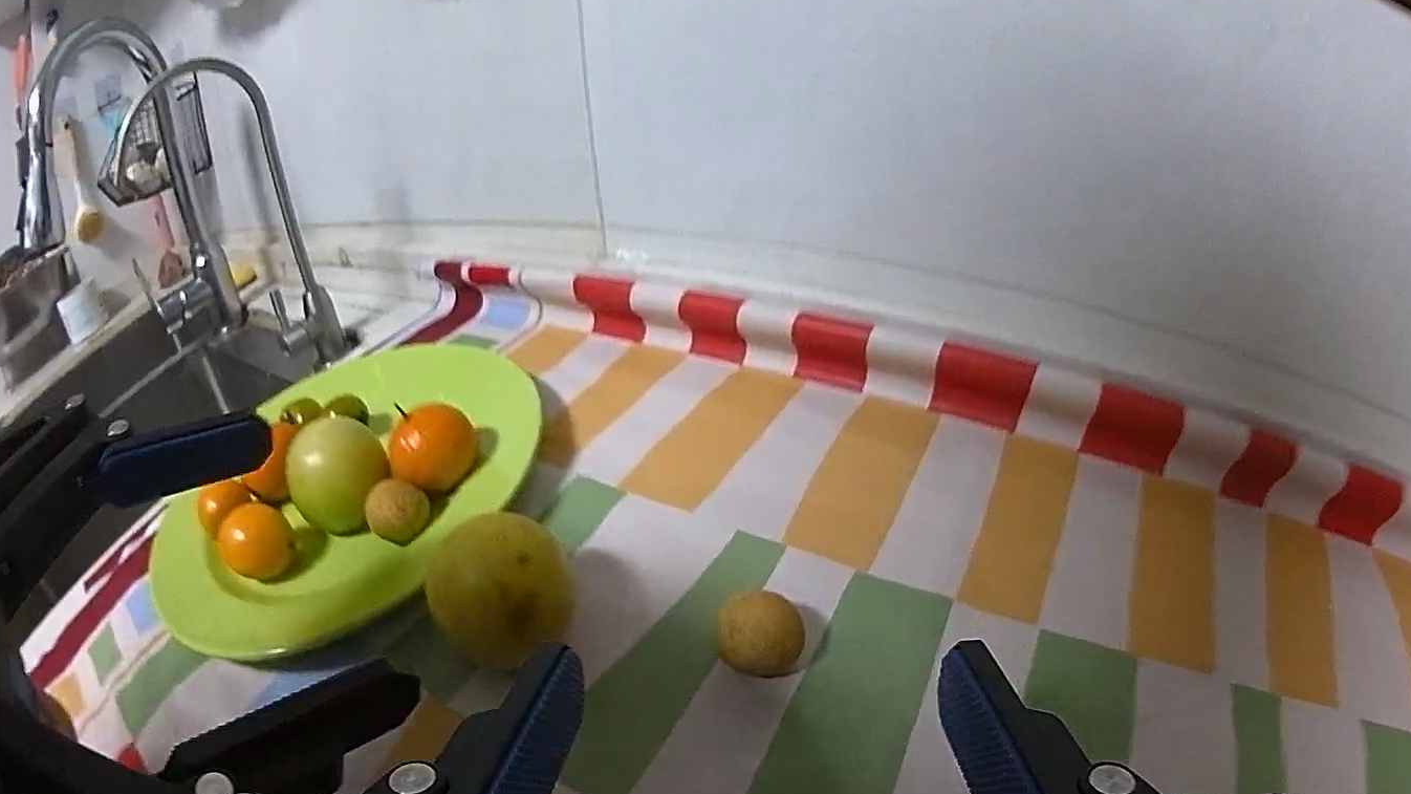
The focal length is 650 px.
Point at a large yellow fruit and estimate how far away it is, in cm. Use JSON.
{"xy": [501, 605], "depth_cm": 17.3}
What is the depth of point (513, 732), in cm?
8.6
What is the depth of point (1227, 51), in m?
0.16
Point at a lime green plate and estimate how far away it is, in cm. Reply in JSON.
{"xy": [501, 424], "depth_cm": 28.3}
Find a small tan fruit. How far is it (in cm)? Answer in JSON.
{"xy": [396, 509], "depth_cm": 22.6}
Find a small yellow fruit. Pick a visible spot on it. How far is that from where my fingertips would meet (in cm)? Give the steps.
Where the fingertips would meet: pixel (766, 652), depth ≈ 12.9 cm
Small yellow fruit: pixel (760, 631), depth ≈ 18.8 cm
Forward = object depth − fingertip depth = 18.8 − 12.9 = 5.9 cm
Right of the fingertips ≈ -0.1 cm
Down from the fingertips ≈ 1.0 cm
Distance = √(forward² + right² + down²) = √(5.9² + (-0.1)² + 1.0²) = 6.0 cm
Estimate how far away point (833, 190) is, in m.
0.29
